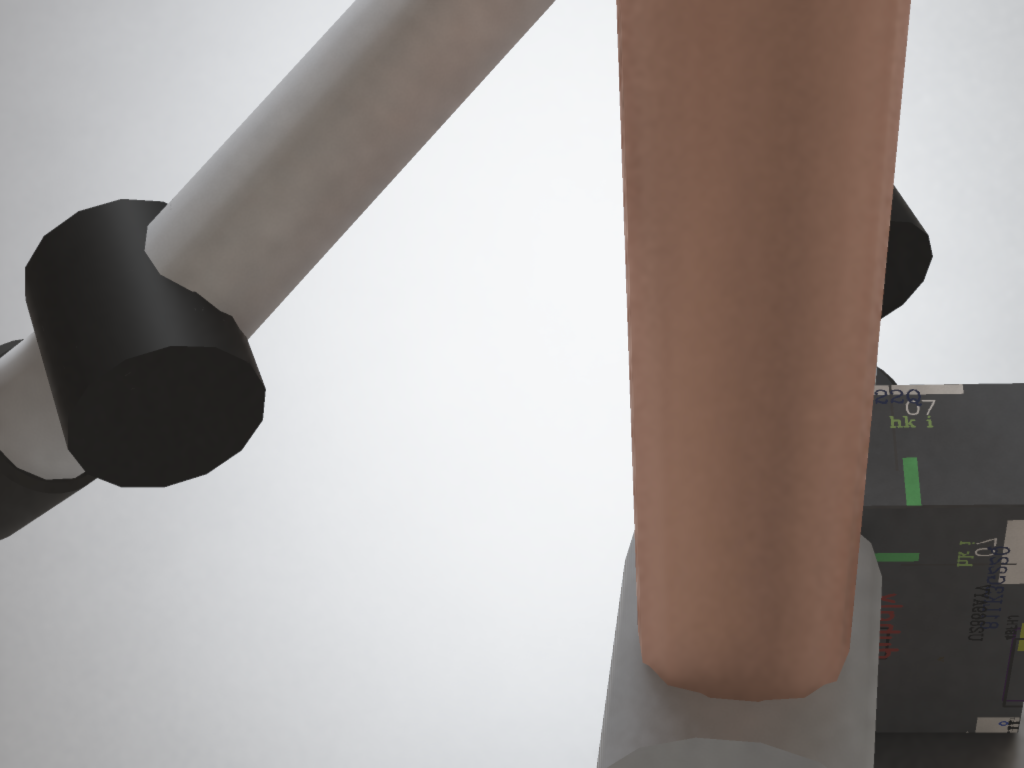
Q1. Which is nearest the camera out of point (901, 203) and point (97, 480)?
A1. point (901, 203)

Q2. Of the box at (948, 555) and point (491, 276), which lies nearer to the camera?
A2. box at (948, 555)

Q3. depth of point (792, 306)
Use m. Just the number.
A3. 0.630

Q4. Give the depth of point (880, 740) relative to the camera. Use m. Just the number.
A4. 1.001

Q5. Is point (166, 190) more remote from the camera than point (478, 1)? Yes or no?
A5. yes

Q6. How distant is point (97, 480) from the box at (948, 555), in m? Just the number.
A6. 0.457

